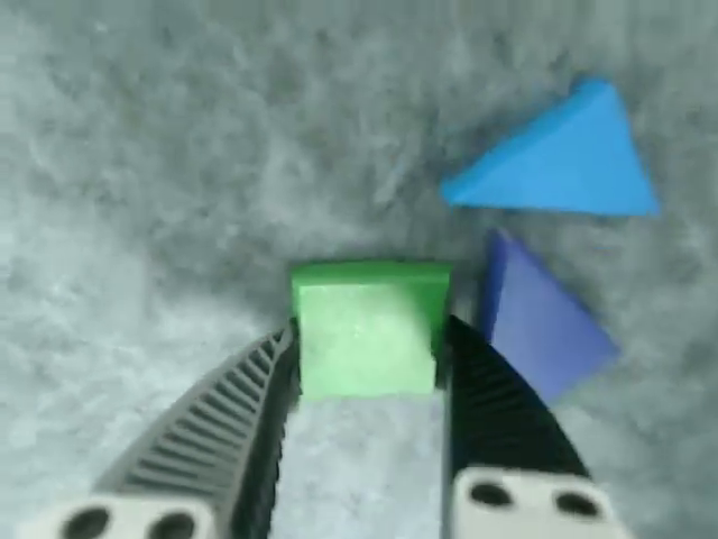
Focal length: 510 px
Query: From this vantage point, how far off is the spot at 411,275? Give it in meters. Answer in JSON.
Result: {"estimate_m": 0.110}
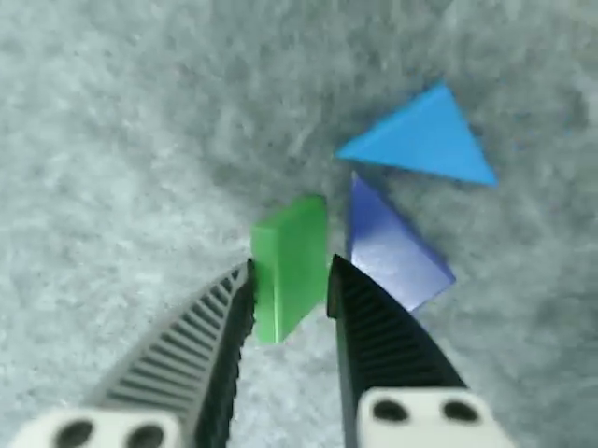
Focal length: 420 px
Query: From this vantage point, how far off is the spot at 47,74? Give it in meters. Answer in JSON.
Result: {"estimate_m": 0.132}
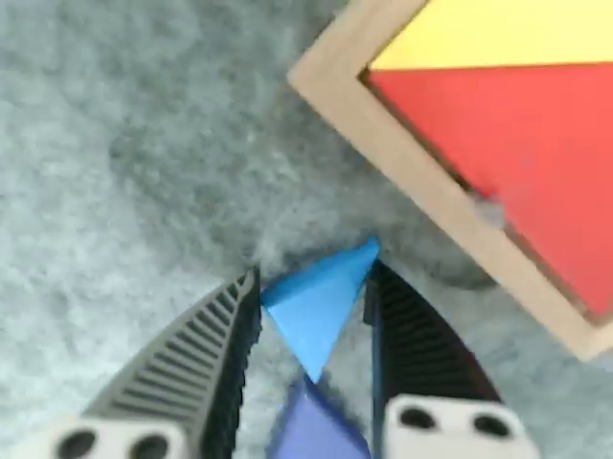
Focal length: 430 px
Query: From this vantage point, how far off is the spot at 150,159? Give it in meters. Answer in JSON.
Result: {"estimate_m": 0.105}
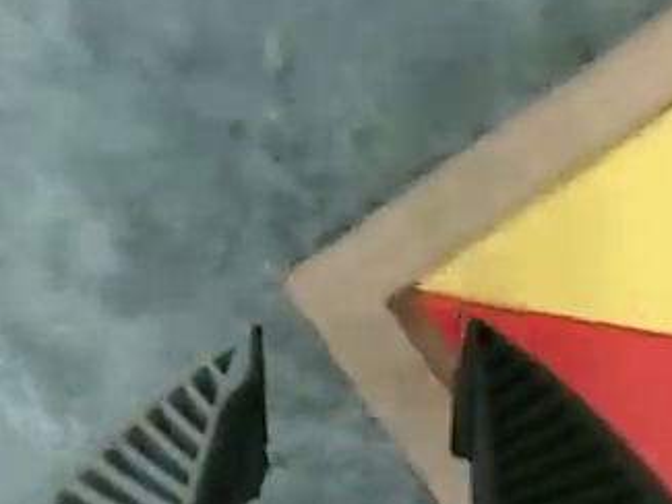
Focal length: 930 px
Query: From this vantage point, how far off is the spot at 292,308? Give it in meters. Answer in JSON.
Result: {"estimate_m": 0.133}
